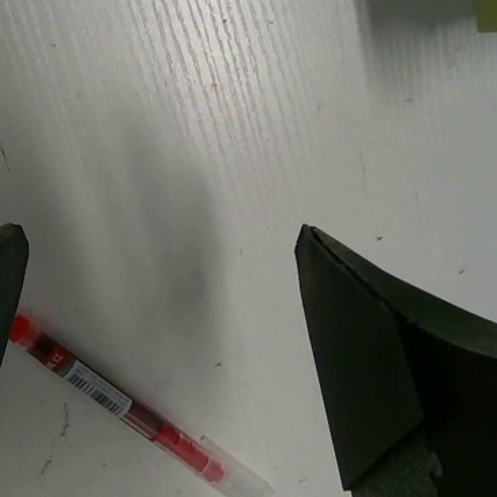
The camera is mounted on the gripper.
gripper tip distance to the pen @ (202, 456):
13 centimetres
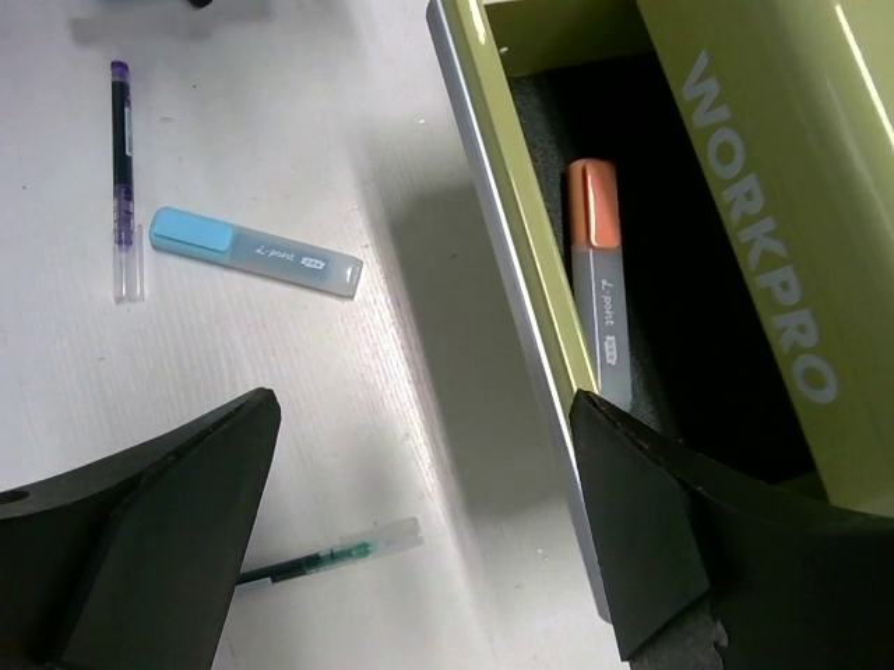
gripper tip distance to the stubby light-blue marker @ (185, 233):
22 centimetres
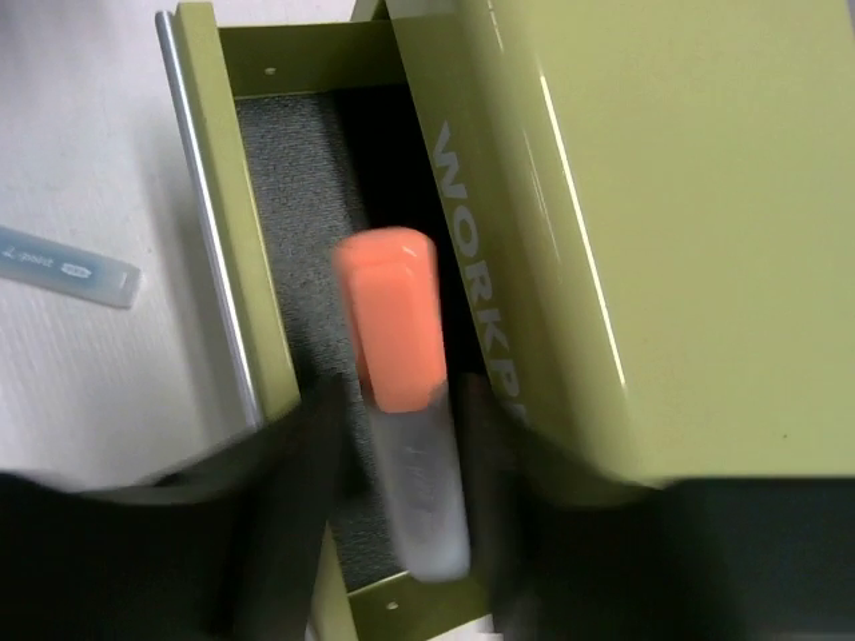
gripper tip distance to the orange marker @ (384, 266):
4 centimetres
